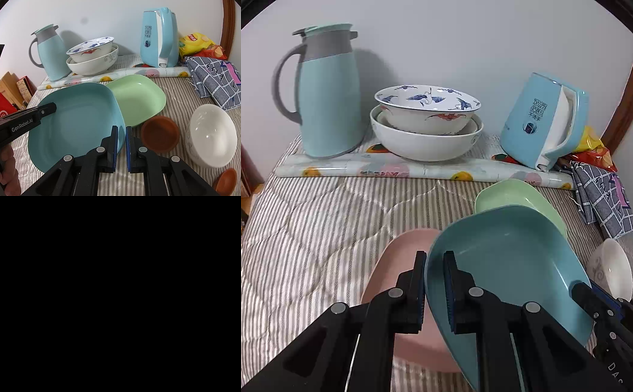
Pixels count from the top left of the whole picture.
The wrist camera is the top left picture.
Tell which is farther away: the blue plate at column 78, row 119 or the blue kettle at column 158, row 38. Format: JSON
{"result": "blue kettle"}

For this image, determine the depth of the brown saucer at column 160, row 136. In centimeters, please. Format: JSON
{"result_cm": 18.4}

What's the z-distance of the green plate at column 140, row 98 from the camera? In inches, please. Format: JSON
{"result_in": 10.5}

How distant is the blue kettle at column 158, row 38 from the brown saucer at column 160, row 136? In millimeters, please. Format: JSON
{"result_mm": 268}

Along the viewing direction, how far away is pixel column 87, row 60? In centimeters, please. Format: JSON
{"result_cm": 30.2}

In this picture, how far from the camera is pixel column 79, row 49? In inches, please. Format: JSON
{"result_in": 15.2}

